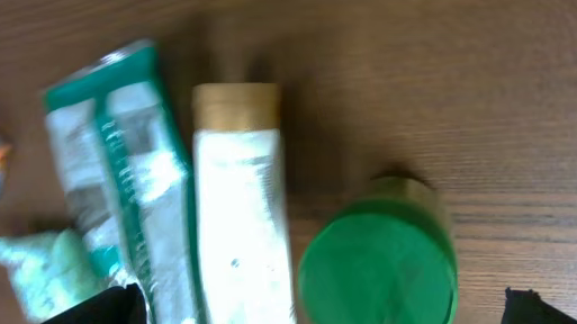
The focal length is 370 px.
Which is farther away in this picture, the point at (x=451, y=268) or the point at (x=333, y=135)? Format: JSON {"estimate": "point at (x=333, y=135)"}
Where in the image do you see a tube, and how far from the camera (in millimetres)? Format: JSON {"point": [242, 234], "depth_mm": 218}
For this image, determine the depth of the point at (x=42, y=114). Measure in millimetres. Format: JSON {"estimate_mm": 324}
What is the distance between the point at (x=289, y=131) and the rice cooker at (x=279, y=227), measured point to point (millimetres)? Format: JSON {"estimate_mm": null}
